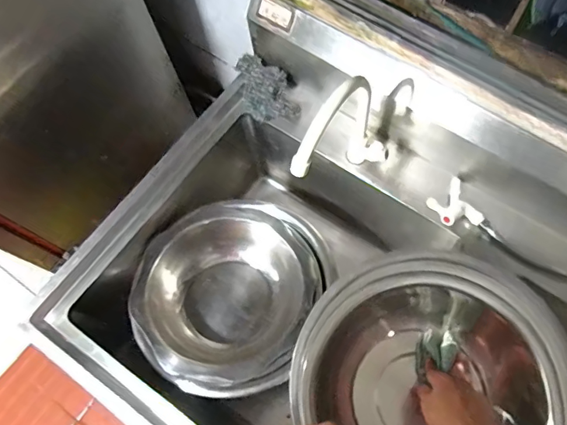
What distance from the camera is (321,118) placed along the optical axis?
59.9 cm

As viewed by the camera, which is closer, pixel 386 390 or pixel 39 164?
pixel 386 390

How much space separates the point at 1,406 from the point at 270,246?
1.21m

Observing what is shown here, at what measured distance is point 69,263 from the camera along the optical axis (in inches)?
33.04

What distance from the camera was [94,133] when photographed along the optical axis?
111.3cm

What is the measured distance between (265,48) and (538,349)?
71.7cm

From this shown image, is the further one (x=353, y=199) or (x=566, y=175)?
(x=353, y=199)

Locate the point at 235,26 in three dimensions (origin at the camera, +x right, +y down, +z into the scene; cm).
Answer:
(-10.4, -41.0, 103.7)

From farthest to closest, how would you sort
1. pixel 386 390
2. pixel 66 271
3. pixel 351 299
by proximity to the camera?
pixel 66 271, pixel 386 390, pixel 351 299

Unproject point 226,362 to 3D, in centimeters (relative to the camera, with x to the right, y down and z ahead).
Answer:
(-10.1, 27.3, 84.6)

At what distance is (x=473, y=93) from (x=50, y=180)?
0.91 m

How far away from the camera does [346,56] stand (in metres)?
0.81

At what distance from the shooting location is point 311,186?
114.6 cm

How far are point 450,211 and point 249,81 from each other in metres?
0.47

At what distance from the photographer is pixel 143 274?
90.7 centimetres

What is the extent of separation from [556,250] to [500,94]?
0.33m

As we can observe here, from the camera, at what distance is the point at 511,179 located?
84.2 centimetres

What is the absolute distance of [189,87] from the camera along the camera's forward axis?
112.2 cm

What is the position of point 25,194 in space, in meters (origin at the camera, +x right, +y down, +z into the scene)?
(-0.565, -0.040, 1.073)

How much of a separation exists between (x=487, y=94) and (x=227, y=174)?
0.57 m

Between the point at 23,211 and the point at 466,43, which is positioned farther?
the point at 23,211

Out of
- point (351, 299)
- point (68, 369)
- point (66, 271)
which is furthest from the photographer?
point (68, 369)

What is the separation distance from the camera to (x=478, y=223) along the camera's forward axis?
78.8 centimetres
